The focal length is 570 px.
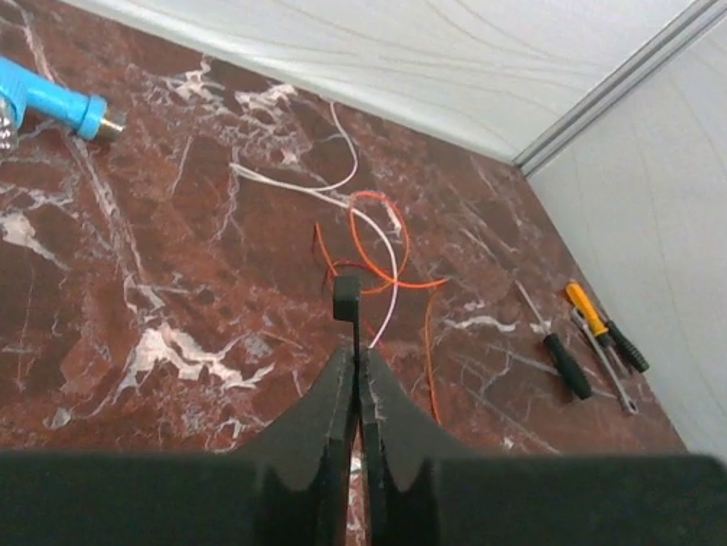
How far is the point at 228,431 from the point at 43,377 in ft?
0.315

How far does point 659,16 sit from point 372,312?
0.600 meters

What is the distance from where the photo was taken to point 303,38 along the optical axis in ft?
1.857

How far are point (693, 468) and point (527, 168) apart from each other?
3.039 feet

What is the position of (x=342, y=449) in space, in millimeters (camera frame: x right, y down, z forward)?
(-3, 26, 84)

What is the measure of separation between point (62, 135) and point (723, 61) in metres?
0.783

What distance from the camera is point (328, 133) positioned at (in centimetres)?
55.8

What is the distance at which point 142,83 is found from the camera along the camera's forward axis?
0.424 meters

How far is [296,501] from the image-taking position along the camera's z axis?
44 mm

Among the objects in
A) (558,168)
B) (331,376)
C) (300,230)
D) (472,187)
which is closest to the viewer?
(331,376)

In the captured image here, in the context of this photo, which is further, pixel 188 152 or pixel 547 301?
pixel 547 301

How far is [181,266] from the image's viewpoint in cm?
34.9

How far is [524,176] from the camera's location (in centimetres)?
92.4

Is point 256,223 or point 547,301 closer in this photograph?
point 256,223

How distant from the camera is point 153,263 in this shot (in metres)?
0.337

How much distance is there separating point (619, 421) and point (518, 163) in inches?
17.79

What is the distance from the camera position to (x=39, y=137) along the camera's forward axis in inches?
13.23

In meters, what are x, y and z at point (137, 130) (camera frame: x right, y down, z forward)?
(-0.157, -0.099, 0.393)

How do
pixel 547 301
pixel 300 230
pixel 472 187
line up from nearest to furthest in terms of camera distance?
pixel 300 230 → pixel 547 301 → pixel 472 187

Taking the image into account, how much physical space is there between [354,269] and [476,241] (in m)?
0.219

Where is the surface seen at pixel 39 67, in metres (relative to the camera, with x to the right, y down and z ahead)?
(-0.212, -0.134, 0.367)

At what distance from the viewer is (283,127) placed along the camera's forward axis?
0.512 meters

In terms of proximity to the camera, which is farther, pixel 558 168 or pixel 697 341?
pixel 558 168
